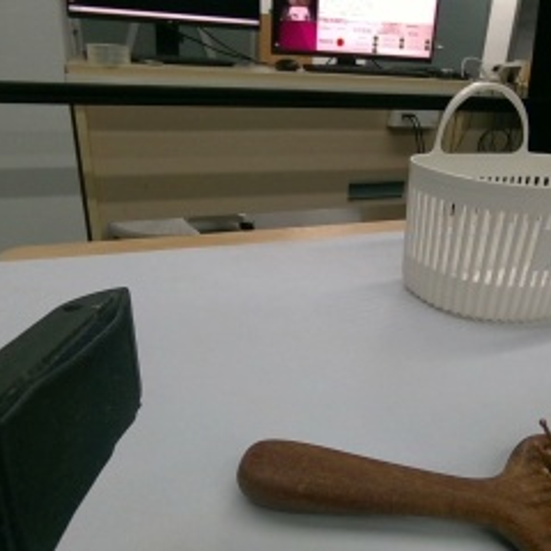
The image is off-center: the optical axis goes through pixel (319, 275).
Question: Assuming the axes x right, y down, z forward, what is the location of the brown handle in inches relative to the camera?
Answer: -0.3, 3.1, 7.7

